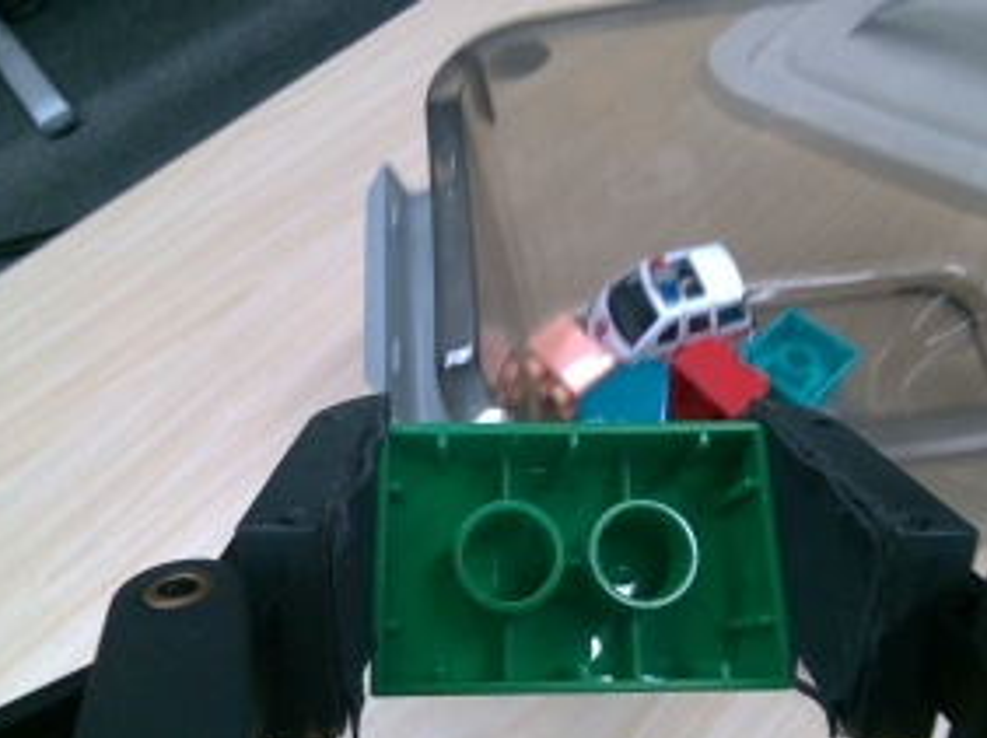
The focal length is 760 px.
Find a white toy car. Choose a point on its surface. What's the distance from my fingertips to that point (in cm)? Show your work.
Where the fingertips would meet: at (568, 470), depth ≈ 11.4 cm
White toy car: at (677, 302), depth ≈ 28.3 cm
Forward = object depth - fingertip depth = 28.3 - 11.4 = 16.9 cm
Right of the fingertips ≈ 5.5 cm
Down from the fingertips ≈ -5.1 cm
Distance = √(forward² + right² + down²) = √(16.9² + 5.5² + (-5.1)²) = 18.5 cm
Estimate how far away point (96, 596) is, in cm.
29.6
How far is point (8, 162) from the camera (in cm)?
146.6
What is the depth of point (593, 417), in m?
0.271
